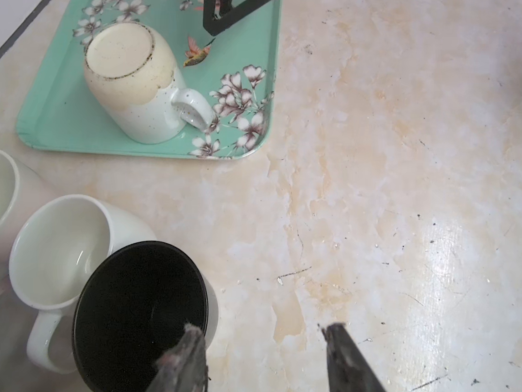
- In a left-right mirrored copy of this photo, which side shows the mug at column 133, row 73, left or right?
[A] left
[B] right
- B
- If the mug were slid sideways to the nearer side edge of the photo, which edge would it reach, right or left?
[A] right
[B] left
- B
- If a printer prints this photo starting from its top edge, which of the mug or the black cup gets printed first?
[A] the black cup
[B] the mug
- B
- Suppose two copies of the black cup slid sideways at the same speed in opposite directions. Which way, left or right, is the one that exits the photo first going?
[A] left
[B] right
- A
